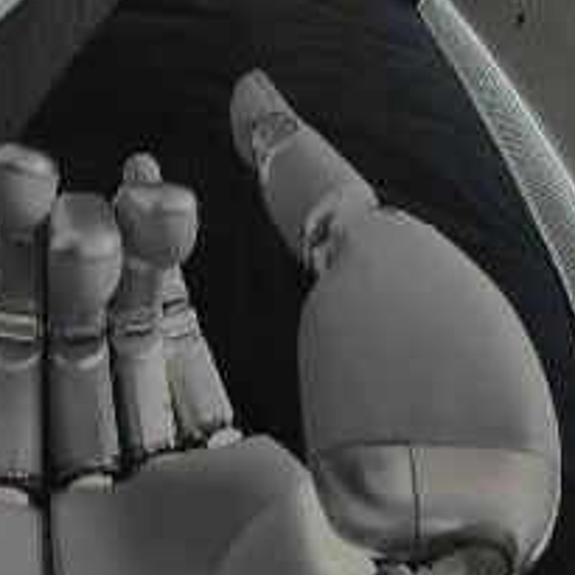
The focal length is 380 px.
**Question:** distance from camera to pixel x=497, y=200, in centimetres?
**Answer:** 166.8 centimetres.

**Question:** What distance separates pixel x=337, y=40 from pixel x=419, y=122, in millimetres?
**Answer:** 539 millimetres.

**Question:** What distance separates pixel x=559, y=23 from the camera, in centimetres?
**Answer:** 144.8 centimetres.

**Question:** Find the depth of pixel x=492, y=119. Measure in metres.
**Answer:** 2.036 metres.

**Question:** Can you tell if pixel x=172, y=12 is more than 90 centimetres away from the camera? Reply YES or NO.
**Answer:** YES.

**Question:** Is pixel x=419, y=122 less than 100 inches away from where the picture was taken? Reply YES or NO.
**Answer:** YES.

